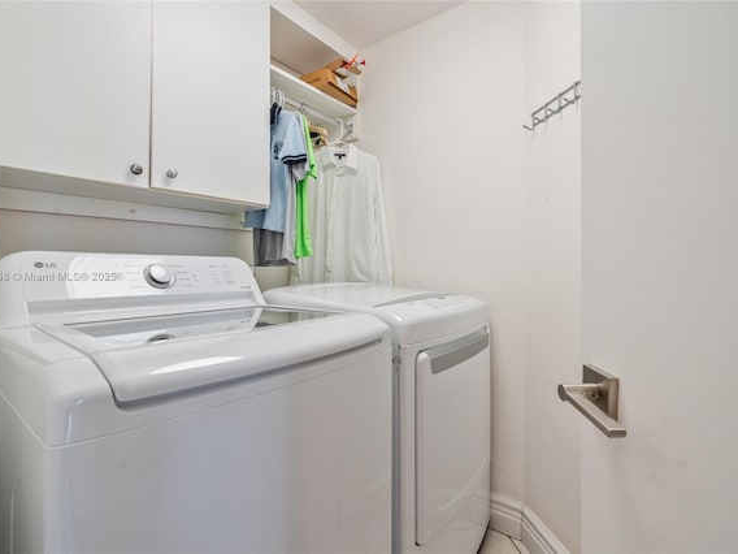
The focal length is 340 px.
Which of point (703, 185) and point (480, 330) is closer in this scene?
point (703, 185)

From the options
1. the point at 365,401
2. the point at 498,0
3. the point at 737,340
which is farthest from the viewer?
the point at 498,0

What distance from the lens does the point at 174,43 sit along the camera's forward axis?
1.18 metres

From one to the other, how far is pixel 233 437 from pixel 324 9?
2.09 m

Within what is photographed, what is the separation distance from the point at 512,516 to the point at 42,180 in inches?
87.5

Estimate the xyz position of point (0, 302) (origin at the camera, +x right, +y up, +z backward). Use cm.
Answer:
(-88, -6, -81)

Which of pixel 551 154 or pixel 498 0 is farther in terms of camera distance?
pixel 498 0

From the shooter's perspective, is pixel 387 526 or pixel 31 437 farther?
pixel 387 526

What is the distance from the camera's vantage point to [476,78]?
1.75 m

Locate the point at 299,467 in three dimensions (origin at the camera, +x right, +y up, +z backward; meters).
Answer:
(-0.13, -0.35, -0.64)

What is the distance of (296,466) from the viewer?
632 millimetres

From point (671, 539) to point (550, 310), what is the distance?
1050 mm

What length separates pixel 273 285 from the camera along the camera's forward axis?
1.95 metres

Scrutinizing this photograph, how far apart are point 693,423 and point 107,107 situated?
1.51 metres

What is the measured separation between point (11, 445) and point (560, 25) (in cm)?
192

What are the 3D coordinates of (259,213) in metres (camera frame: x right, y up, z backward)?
(-0.51, 0.29, -1.61)

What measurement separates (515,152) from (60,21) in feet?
5.57

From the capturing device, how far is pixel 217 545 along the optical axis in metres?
0.52

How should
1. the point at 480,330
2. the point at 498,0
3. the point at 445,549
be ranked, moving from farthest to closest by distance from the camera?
the point at 498,0, the point at 480,330, the point at 445,549

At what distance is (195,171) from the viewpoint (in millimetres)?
1245

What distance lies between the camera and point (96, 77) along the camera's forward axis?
1021 mm

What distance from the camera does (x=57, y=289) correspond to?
2.97ft

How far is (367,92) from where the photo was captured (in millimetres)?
2180
